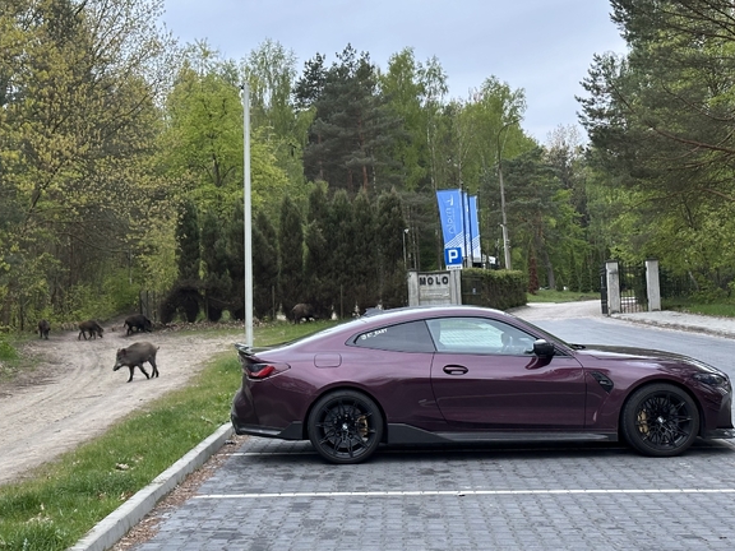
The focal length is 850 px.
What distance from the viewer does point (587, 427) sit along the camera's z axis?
25.9 feet

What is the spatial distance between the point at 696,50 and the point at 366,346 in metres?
28.4

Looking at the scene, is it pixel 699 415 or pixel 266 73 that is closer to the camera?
pixel 699 415

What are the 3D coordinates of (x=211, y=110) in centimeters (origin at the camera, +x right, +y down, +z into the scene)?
(-878, -928, 4751)

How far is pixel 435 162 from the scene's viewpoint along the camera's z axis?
6423cm

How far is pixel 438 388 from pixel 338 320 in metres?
29.5

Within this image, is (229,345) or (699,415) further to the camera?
(229,345)

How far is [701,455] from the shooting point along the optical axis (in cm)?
801

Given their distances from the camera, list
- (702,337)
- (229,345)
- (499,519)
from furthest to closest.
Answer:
(229,345) > (702,337) > (499,519)

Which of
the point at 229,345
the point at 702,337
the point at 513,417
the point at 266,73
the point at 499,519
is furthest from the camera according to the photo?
the point at 266,73

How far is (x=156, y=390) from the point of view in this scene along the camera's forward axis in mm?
17661

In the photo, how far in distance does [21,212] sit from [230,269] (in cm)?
1439

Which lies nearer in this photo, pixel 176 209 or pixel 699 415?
pixel 699 415

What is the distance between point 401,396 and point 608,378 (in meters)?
1.95

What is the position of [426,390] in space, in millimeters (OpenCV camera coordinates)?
(558, 1086, 7947)

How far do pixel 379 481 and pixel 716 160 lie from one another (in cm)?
2484

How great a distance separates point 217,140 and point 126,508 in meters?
42.6

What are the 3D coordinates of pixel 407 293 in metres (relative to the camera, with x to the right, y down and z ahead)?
(1.79, 0.82, 37.62)

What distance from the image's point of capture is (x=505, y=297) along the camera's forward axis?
44842 mm

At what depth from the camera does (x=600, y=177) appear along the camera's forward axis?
45194 millimetres

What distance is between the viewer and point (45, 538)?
5.30 metres

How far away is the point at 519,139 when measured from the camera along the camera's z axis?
7300 centimetres

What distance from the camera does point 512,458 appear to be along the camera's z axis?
8134 mm
